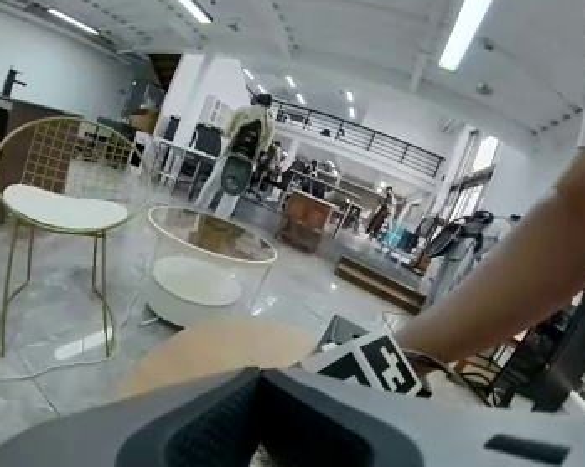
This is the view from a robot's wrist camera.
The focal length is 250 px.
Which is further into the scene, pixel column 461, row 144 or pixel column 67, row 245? Pixel column 461, row 144 is the more distant one.
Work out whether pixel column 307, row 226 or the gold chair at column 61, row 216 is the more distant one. Looks like pixel column 307, row 226.
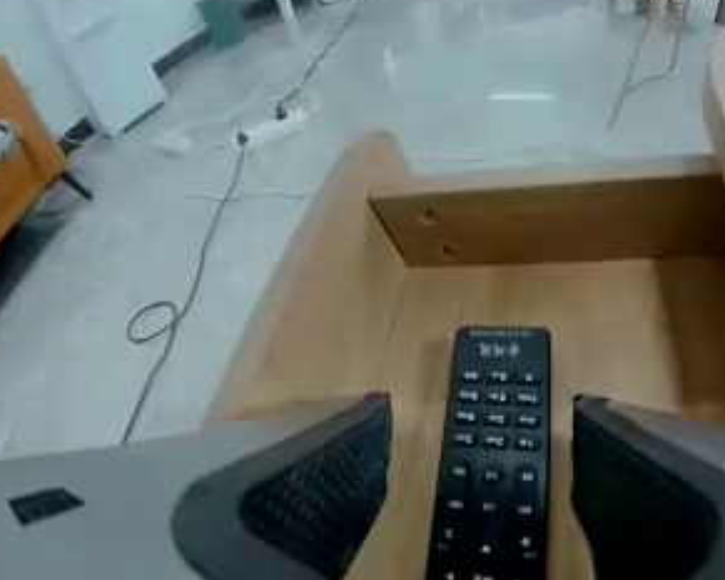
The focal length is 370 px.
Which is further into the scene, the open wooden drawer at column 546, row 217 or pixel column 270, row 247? Pixel column 270, row 247 is the more distant one.
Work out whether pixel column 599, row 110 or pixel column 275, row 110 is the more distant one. Looks like pixel column 275, row 110.
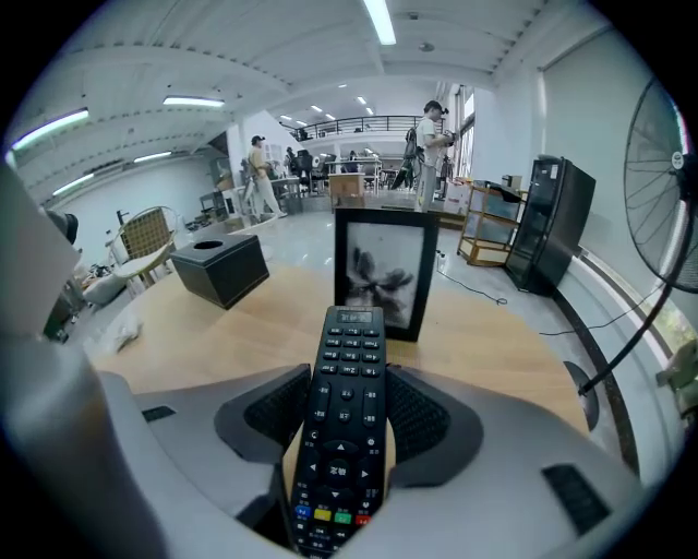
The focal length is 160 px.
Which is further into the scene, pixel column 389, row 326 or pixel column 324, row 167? Pixel column 324, row 167 is the more distant one.
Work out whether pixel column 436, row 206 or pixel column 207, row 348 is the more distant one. Looks like pixel column 436, row 206.
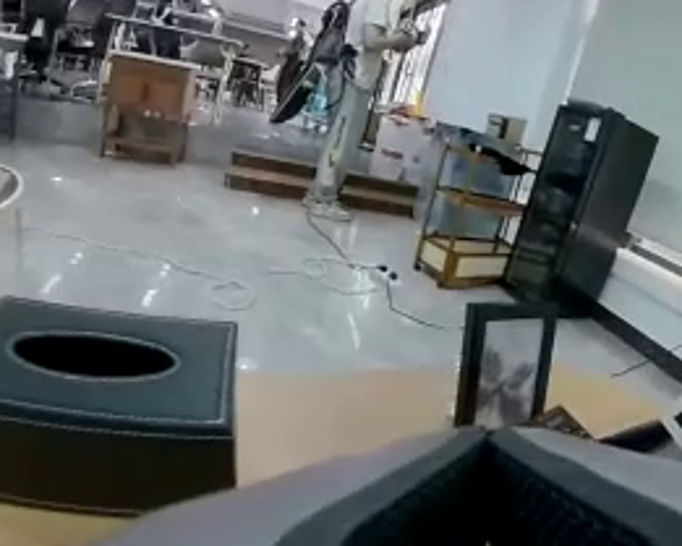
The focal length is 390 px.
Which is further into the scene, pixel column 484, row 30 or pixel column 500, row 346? Pixel column 484, row 30 is the more distant one.
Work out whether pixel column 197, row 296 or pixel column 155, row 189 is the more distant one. Looks like pixel column 155, row 189.
